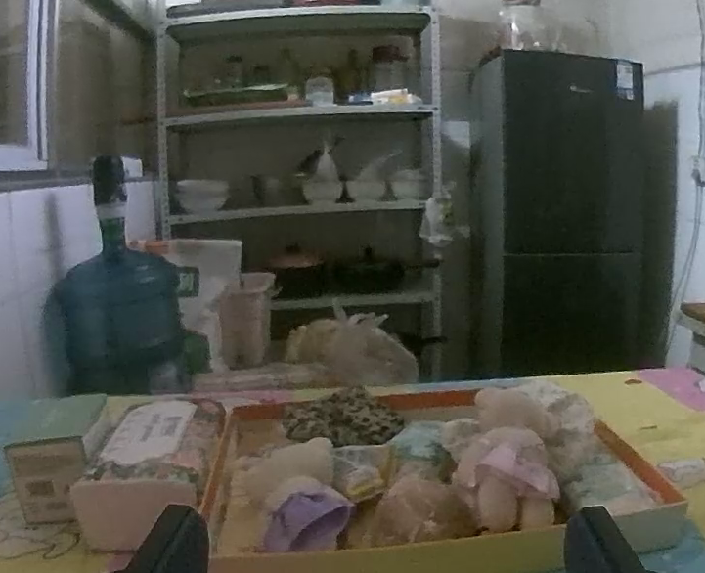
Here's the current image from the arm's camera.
Point to a green carton. Answer None if you can't see it. Answer: (47, 467)
Please report the distance between the lens and the floral tissue pack. A rough figure will do. Use a full sentence. Answer None if you can't see it. Answer: Along the camera's viewing axis, the floral tissue pack is 1 foot out.
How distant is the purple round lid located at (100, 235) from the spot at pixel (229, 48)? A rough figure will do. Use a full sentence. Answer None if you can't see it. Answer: None
Tell me if the spot at pixel (523, 248) is beyond 4 feet from the camera. Write 1 for yes and 0 for no. Answer: 1
Which one is more distant from the lens: the spot at pixel (218, 70) or the shallow cardboard tray located at (404, 569)? Use a full sentence. Answer None if you can't see it. Answer: When the spot at pixel (218, 70) and the shallow cardboard tray located at (404, 569) are compared by camera distance, the farther is the spot at pixel (218, 70).
